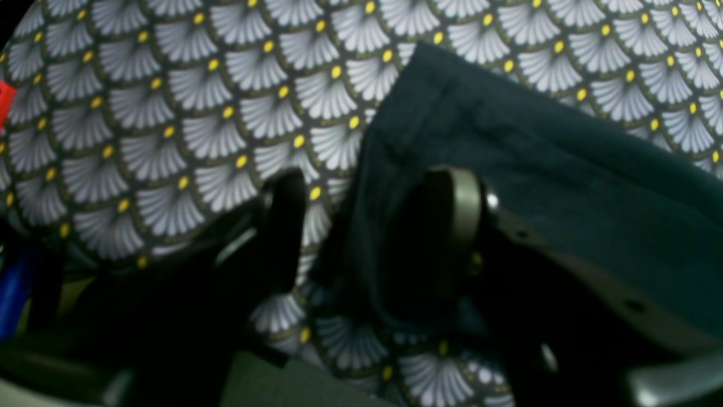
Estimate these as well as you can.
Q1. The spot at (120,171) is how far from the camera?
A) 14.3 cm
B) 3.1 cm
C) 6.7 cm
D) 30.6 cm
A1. A)

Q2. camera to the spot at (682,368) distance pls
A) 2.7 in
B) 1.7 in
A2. B)

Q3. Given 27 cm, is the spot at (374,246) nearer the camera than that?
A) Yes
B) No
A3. A)

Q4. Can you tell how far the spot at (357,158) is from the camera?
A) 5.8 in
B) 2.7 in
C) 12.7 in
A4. A)

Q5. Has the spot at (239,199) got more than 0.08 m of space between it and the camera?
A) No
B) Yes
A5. B)

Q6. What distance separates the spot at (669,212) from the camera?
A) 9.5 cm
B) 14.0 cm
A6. B)

